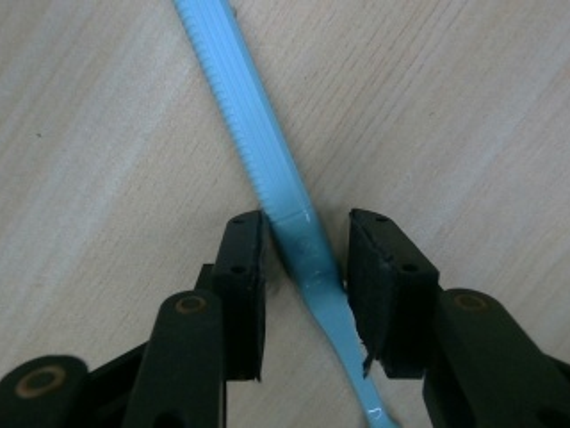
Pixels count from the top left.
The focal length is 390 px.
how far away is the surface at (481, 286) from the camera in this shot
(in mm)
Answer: 116 mm
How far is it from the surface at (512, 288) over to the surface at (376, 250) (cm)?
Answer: 6.6 cm
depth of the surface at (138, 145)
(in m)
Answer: 0.104 m
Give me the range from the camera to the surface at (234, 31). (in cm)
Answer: 9.4 cm
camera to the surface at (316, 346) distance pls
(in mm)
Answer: 117 mm
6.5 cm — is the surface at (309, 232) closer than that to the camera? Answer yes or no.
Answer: No
